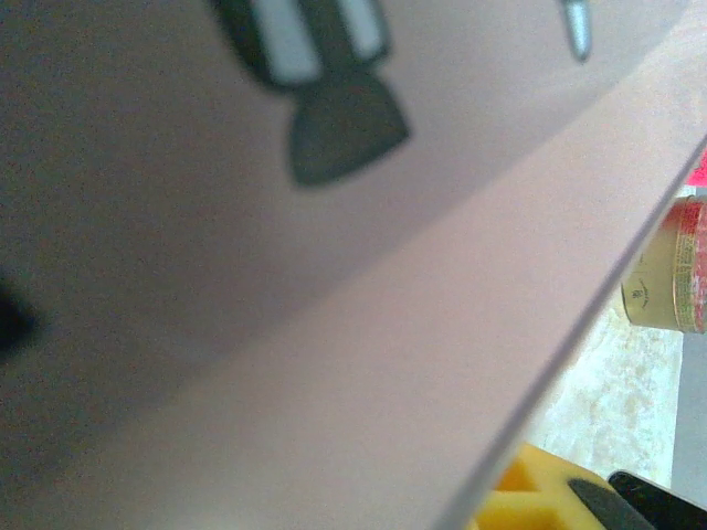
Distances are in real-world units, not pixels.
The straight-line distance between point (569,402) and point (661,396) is 21.7 cm.
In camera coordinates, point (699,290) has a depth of 27.8 cm.
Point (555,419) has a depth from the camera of 23.6 cm.
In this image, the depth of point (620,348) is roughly 30.7 cm.
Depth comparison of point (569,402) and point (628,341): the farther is point (628,341).
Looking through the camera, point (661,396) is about 39.2 cm away.
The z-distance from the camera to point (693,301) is 27.9 cm.
